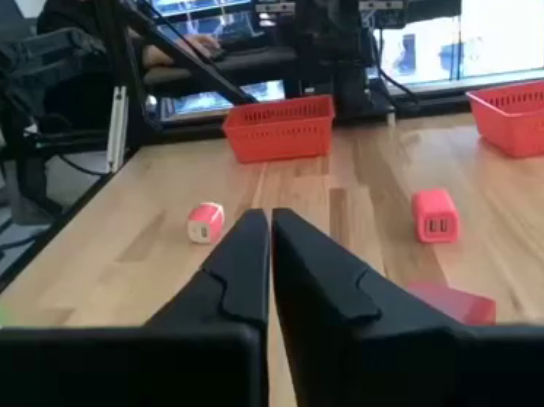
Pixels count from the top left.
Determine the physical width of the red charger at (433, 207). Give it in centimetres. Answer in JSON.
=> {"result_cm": 3.6}
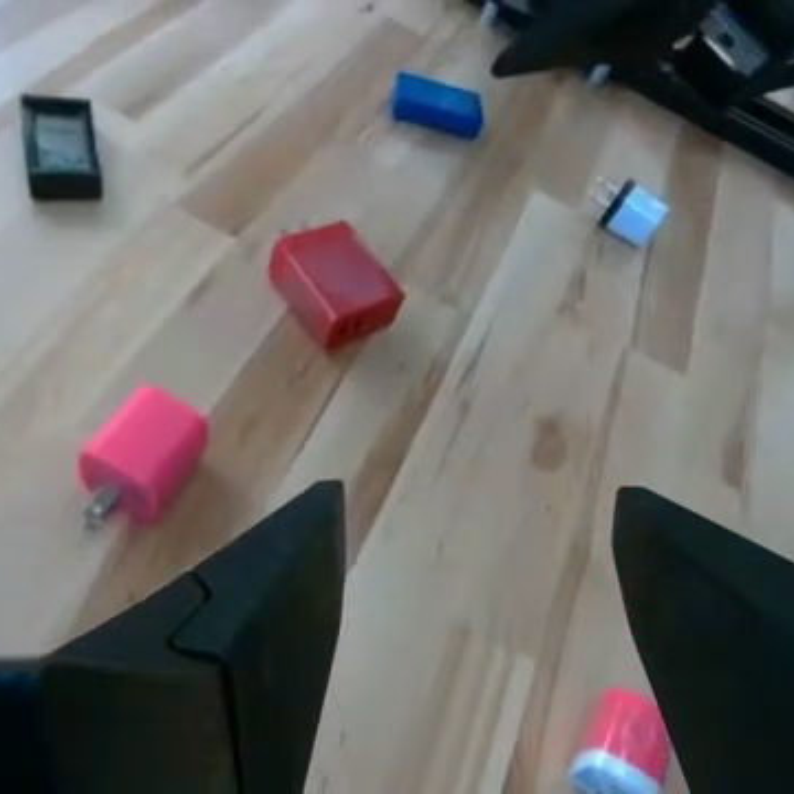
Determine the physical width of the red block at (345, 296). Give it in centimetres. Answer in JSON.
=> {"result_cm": 6.3}
